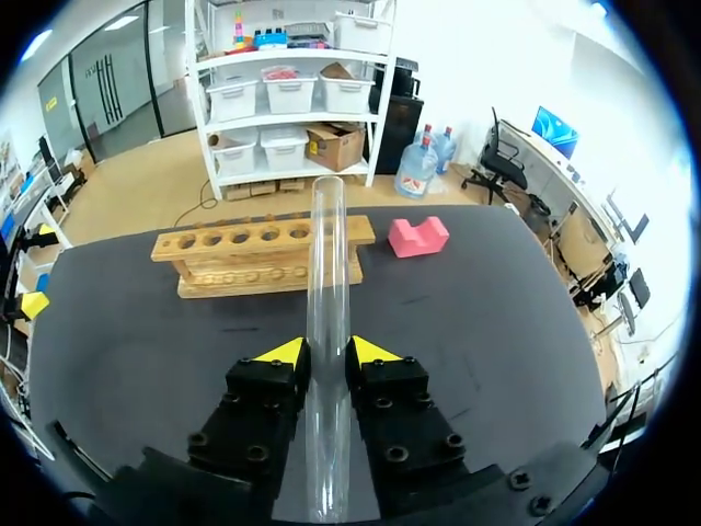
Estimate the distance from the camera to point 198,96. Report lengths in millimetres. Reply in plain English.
The distance between the lens and point 198,96 is 907 mm.

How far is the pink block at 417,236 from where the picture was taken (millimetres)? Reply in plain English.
The pink block at 417,236 lies at roughly 329 mm from the camera.

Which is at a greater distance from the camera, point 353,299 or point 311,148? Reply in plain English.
From the camera's viewpoint, the farther of point 353,299 and point 311,148 is point 311,148.

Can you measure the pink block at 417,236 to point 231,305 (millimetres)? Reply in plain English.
The straight-line distance between the pink block at 417,236 and point 231,305 is 273 mm.

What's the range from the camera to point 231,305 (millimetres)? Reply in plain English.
The photo places point 231,305 at a depth of 256 mm.

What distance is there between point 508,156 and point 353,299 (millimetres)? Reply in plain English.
Point 508,156 and point 353,299 sit about 2441 mm from each other.

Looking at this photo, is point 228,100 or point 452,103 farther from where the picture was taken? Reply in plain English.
As for point 228,100 and point 452,103, the farther away is point 452,103.

